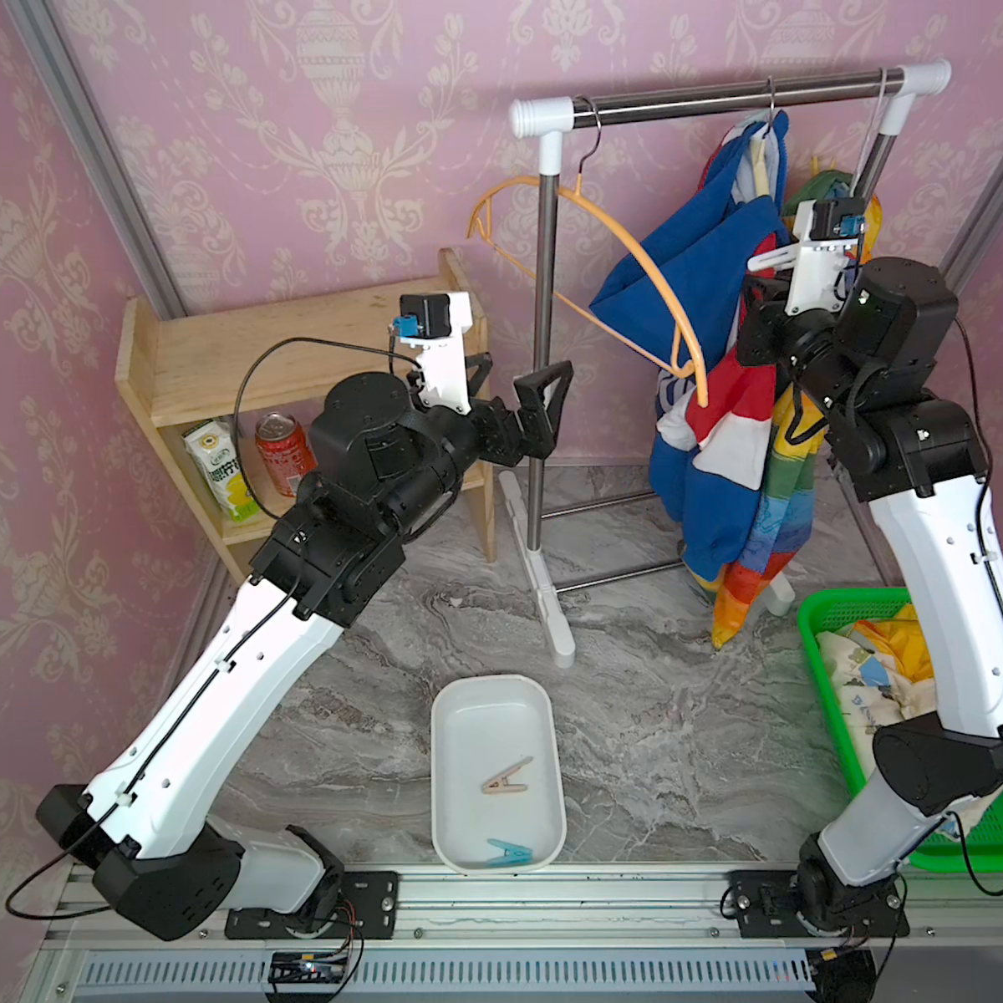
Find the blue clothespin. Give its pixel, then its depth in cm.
(511, 855), 78.8 cm
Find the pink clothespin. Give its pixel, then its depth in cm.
(499, 784), 83.8 cm
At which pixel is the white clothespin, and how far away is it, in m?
(455, 778), 0.852 m
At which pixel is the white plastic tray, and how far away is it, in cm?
(498, 771), 85.2 cm
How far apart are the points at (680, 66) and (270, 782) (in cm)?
106.0
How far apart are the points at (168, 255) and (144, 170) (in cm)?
11.8
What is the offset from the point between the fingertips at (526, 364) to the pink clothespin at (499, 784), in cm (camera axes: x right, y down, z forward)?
-3.1, 49.9, 26.8
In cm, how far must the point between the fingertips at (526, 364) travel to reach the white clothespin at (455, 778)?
57.9
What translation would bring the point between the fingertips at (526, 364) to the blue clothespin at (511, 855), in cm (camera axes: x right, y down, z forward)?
-1.5, 56.8, 21.9
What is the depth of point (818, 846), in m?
0.662
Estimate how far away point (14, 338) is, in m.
0.699
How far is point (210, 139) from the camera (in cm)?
81.6
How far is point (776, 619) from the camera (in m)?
1.003
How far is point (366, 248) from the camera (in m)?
0.930
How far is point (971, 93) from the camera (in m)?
0.765
